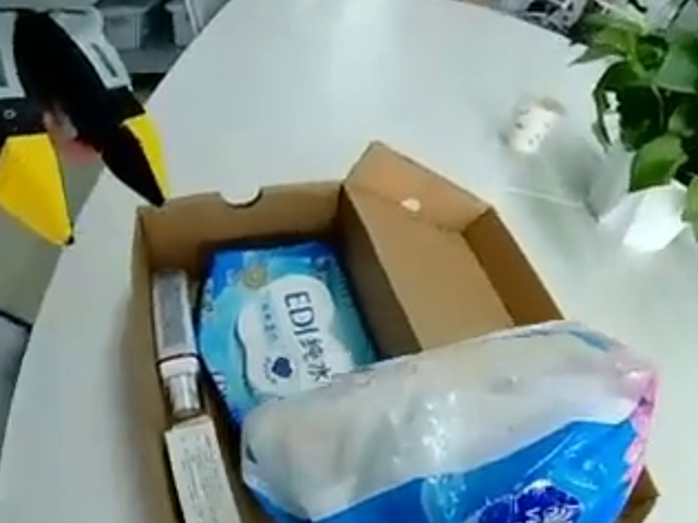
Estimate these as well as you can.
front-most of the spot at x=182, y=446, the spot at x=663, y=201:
spot at x=182, y=446
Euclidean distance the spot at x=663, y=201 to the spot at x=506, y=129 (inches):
11.2
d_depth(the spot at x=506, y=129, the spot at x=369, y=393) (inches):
23.8
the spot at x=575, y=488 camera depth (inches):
2.6
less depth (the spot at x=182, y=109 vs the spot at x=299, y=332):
spot at x=299, y=332
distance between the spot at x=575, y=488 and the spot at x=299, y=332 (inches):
10.4
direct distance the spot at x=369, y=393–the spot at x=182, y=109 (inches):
22.7
